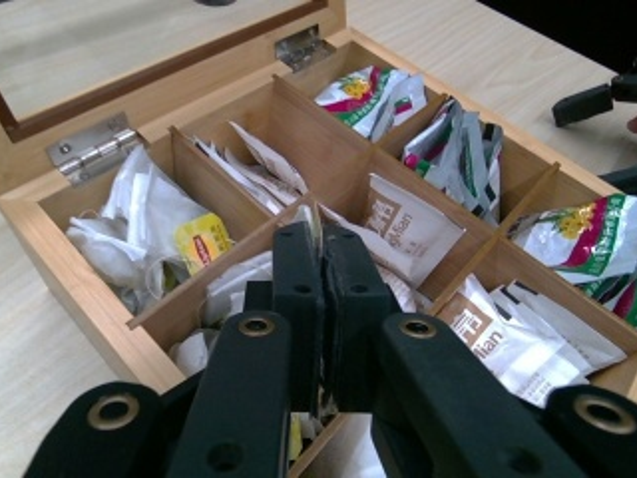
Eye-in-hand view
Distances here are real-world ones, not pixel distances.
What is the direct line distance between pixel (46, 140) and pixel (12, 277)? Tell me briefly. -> My estimate is 9.4 centimeters.
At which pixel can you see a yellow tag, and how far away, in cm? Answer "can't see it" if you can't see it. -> (198, 241), 18.1 centimeters
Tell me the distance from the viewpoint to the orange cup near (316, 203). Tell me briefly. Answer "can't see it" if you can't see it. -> can't see it
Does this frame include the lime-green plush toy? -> No.
